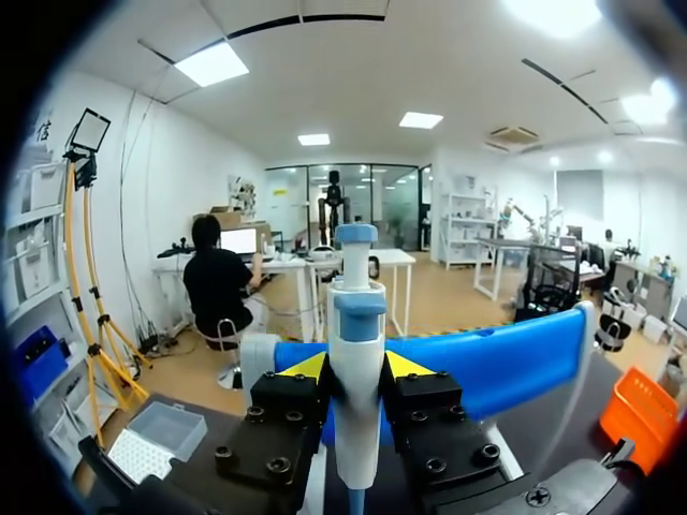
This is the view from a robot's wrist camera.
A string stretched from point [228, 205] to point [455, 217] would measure 4.239 meters.
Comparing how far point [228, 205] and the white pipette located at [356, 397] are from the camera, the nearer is the white pipette located at [356, 397].
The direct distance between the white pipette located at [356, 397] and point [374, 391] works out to 0.009 meters.
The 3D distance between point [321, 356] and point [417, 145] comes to 5.091 meters.
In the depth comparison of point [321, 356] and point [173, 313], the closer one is point [321, 356].
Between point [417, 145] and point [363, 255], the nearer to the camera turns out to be point [363, 255].
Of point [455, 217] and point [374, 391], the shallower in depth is point [374, 391].
